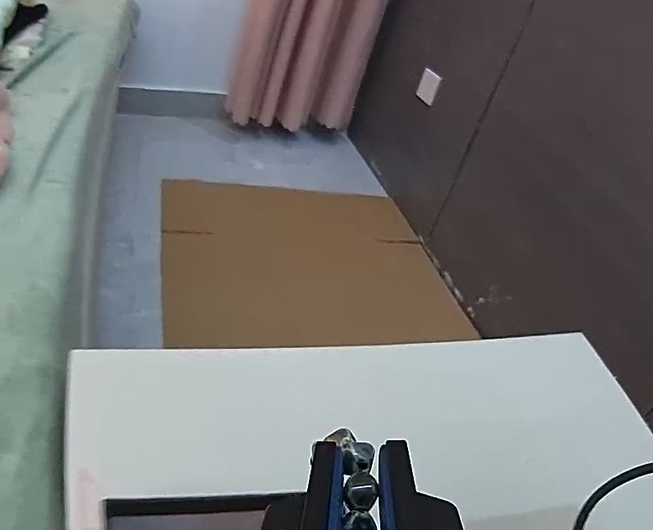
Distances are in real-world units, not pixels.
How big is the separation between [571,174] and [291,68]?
0.972 m

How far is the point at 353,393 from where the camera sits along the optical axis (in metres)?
0.333

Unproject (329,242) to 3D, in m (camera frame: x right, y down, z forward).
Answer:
(0.007, -0.055, 1.279)

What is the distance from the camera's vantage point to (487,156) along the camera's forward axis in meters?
1.134

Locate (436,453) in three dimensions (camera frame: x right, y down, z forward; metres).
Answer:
(0.070, 0.120, 0.309)

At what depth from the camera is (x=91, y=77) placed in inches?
27.58

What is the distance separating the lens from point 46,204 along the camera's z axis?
16.93 inches

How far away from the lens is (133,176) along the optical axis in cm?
131.5

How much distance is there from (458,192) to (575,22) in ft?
1.680

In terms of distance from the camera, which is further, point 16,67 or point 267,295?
point 267,295

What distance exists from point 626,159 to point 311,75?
1.042 meters

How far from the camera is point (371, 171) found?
5.482 ft

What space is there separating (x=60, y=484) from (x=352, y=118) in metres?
1.729

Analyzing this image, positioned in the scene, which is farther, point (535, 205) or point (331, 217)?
point (331, 217)

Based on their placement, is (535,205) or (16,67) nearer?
(16,67)

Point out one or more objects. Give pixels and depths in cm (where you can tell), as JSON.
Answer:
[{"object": "cardboard sheet", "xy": [294, 268], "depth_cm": 116.2}, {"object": "black jewelry box", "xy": [185, 516], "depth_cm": 19.1}, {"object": "dark green bead bracelet", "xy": [357, 500]}, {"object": "white table", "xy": [436, 402], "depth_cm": 34.4}]

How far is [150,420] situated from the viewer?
0.276m

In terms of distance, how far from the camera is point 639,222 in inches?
29.36
